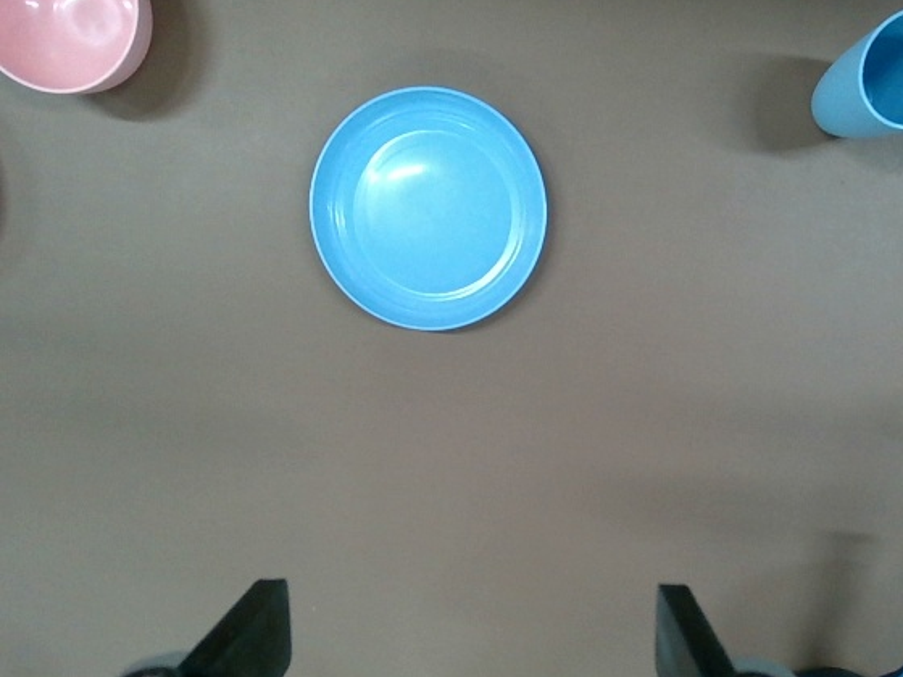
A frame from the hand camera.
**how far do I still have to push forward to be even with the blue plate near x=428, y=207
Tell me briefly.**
39.7 centimetres more.

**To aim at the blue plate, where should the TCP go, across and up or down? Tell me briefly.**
Approximately 6.5 centimetres left and 15.7 centimetres up.

